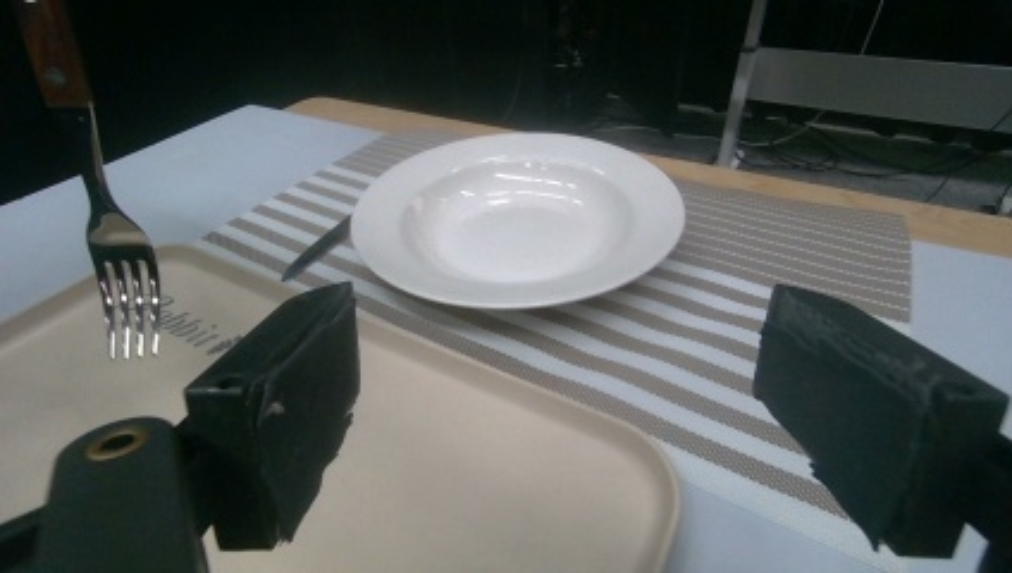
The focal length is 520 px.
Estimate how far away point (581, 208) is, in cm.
37.3
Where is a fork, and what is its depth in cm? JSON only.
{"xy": [120, 249], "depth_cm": 22.1}
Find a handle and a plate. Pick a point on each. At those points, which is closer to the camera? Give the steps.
Handle: at (44, 39), depth: about 18.3 cm
Plate: at (514, 220), depth: about 37.2 cm
Comparison: 18.3 < 37.2
Closer to the camera: handle
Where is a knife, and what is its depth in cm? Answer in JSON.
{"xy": [335, 235], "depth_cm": 38.1}
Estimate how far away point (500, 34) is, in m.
1.477
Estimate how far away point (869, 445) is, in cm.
6.8
